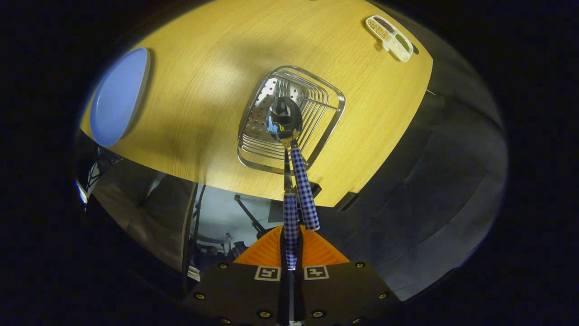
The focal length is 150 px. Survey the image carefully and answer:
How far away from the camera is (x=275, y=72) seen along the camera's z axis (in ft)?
0.55

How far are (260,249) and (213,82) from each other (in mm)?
231

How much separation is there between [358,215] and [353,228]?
4.11 inches

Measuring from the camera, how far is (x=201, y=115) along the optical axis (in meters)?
0.17

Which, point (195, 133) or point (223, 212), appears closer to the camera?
point (195, 133)

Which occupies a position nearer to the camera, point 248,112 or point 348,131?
point 248,112

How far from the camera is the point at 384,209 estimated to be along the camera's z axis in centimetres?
65.4

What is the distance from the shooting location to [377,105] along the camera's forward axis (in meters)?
0.25

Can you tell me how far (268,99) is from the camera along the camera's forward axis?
0.19 m

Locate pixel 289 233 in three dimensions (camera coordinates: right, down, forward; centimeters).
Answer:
(-0.3, 6.3, 11.5)

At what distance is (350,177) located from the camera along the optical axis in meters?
0.37

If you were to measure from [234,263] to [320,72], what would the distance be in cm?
27.8

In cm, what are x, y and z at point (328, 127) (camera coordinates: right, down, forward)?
(6.5, -8.7, 25.6)

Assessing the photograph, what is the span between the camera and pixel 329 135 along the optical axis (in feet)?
0.86

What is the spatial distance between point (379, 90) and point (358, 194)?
34.4cm

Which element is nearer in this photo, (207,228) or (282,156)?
(282,156)

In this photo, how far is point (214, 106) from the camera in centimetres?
17.4

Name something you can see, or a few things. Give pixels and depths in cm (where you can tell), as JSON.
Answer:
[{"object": "square chrome wire cutlery holder", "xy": [325, 136]}, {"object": "pale wooden table", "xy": [203, 90], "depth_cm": 15.2}, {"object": "empty blue oval plate", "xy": [118, 97]}, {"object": "small white divided dish", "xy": [390, 32]}, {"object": "steel spoon", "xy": [285, 121]}, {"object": "fork", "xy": [290, 217], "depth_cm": 12.2}]
